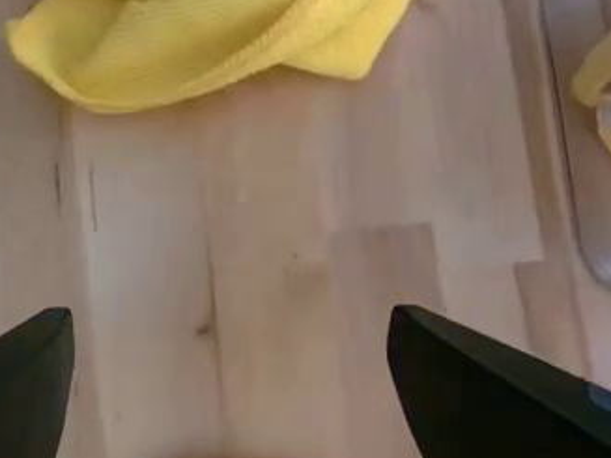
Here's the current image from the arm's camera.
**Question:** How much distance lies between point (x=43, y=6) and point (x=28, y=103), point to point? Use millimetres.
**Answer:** 36 mm.

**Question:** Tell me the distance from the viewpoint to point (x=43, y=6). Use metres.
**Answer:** 0.215 m.

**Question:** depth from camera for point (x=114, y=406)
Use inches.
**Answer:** 8.5 in.

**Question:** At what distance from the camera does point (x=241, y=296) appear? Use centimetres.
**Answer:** 23.1 cm.

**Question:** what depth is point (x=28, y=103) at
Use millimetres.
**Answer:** 218 mm.

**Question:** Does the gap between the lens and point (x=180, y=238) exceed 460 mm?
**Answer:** No.

